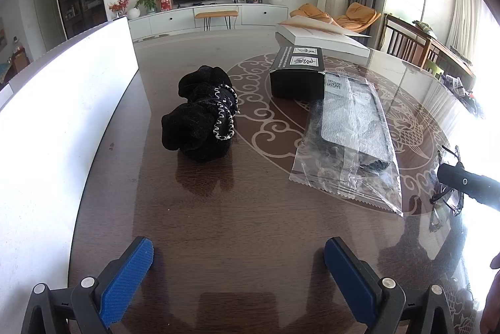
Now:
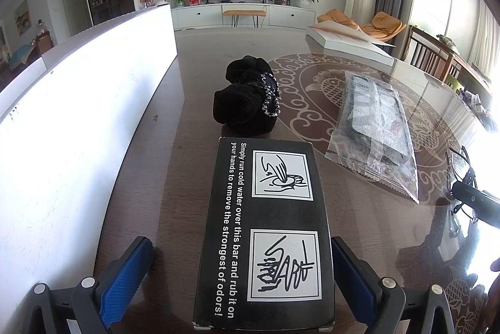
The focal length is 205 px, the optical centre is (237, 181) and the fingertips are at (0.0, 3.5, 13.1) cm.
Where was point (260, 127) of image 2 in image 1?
[214, 151]
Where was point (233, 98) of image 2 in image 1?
[178, 124]
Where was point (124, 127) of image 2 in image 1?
[78, 163]
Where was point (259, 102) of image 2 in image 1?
[210, 123]
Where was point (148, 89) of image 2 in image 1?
[103, 114]
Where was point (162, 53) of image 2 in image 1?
[119, 71]
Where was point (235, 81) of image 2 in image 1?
[189, 98]
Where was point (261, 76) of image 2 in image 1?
[215, 90]
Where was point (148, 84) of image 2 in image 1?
[103, 108]
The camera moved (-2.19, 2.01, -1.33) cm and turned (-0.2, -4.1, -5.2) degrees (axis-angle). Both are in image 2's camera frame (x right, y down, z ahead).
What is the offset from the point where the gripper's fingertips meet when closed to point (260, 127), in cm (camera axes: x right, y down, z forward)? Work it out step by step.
Match in image 1: (214, 151)
Lens distortion: small
Corrected for the turn = (214, 151) rotated by (0.2, 4.1, 5.2) degrees = (232, 149)
Shift in x = 232 − 260 = -28 px
Pixels from centre = 232 − 237 = -5 px
Depth = (focal length × move right − pixels from centre × move ahead) ÷ shift = (205 × (-2.19) − (-5) × (-1.33)) ÷ (-28) = (-448.95 − 6.65) ÷ (-28) = -455.6 ÷ (-28) = 16.3 cm
Right of the camera = (x − centre x) × depth ÷ focal length = (260 − 237) × 16.3 ÷ 205 = 1.8 cm
Down from the camera = (y − centre y) × depth ÷ focal length = (127 − 181) × 16.3 ÷ 205 = -4.3 cm
Offset = (right, down, depth) − fingertips = (1.8, -4.3, 16.3) − (0.0, 3.5, 13.1) = (1.8, -7.8, 3.2) cm
Is that point where the fingertips would close? no
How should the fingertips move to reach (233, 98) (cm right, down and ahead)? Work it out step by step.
Match in image 1: (178, 124)
Lens distortion: too large to triangulate
Estimated depth ≈ 14.0 cm
Right of the camera ≈ -0.3 cm
Down from the camera ≈ -6.0 cm
Offset = (right, down, depth) − fingertips = (-0.3, -6.0, 14.0) − (0.0, 3.5, 13.1) = (-0.3, -9.5, 0.9) cm
Is that point where the fingertips would close? no
